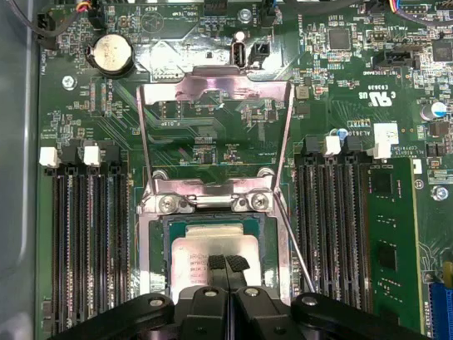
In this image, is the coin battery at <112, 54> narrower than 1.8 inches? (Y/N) Y
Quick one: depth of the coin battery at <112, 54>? 170 millimetres
